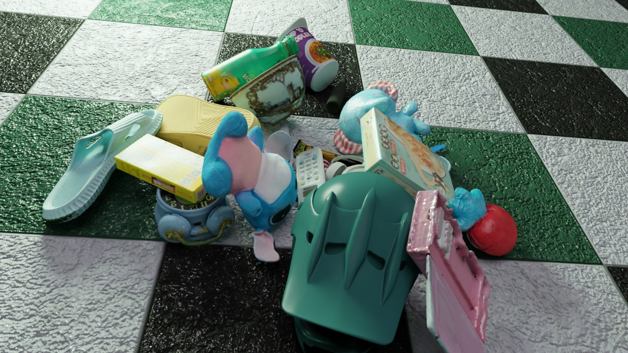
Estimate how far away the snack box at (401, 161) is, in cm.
76.9
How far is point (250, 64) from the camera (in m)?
0.917
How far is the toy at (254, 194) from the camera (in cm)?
67.6
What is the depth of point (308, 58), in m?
0.962
